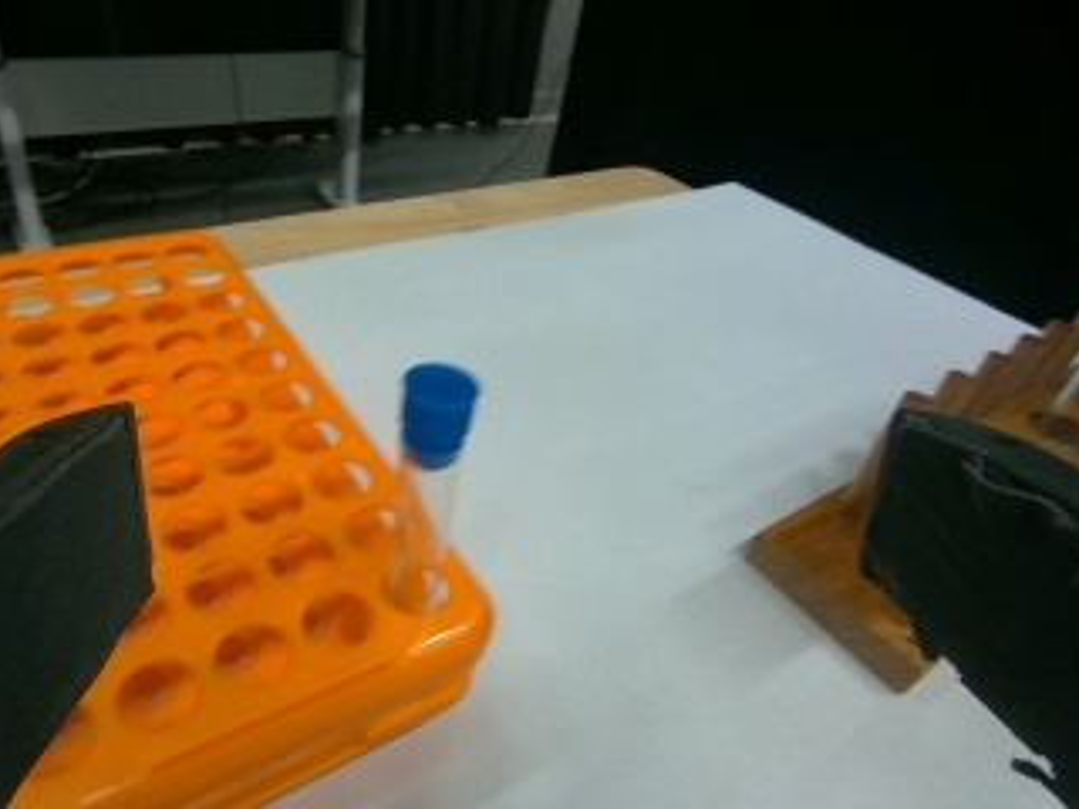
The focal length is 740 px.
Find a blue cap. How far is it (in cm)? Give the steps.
Location: (443, 389)
Endpoints: (433, 470), (443, 366)
Size in pixels = sqrt((443 - 433)^2 + (470 - 366)^2) = 104 px
Actual size ≈ 2.3 cm
Distance = focal length * actual size / size in pixels = 740 * 2.3 / 104 = 16.4 cm
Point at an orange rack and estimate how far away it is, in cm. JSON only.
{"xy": [274, 672], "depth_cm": 17.4}
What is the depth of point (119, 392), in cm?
25.0
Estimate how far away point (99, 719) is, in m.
0.16
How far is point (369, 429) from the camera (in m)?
0.32
